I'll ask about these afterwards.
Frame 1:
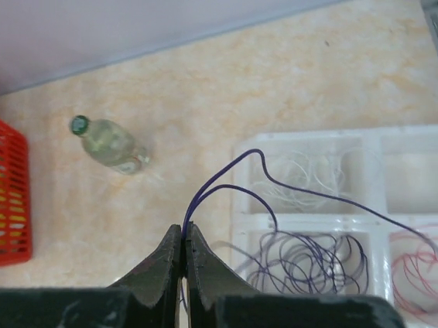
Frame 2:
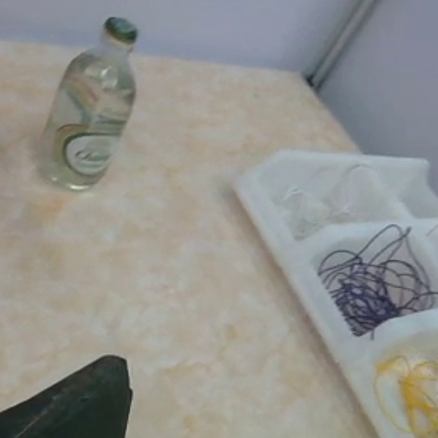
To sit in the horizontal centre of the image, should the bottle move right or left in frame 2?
Right.
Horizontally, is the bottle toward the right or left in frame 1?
Left.
